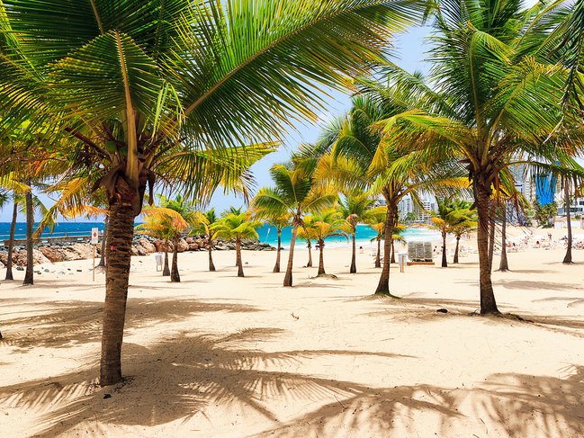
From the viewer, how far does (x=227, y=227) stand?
23185 millimetres

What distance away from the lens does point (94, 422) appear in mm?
3340

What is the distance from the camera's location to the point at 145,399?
150 inches

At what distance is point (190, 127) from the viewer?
427 cm

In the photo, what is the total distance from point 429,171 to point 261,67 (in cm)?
793

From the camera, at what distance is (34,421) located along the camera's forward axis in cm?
344

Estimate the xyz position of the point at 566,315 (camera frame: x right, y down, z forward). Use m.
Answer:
(5.83, 2.05, 8.30)

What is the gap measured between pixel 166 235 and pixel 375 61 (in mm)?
17117

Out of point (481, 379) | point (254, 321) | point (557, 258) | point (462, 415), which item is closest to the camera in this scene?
point (462, 415)

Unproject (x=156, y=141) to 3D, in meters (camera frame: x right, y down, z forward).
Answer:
(-1.44, -0.82, 4.16)

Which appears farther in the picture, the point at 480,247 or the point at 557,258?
the point at 557,258

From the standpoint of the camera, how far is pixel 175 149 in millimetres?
5294

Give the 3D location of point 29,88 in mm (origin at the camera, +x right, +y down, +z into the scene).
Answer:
(-2436, -1210, 3637)

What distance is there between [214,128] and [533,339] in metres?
5.39

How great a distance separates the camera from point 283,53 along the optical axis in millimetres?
3483

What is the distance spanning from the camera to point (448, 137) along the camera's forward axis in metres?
7.09

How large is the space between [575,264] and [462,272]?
25.7 feet

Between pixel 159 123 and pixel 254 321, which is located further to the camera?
pixel 254 321

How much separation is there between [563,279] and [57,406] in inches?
719

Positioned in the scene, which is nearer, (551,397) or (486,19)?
(551,397)

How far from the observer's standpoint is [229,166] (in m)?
5.82

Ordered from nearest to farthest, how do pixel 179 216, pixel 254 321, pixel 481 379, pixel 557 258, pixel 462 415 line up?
pixel 462 415 → pixel 481 379 → pixel 254 321 → pixel 179 216 → pixel 557 258

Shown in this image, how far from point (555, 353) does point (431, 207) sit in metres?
33.0
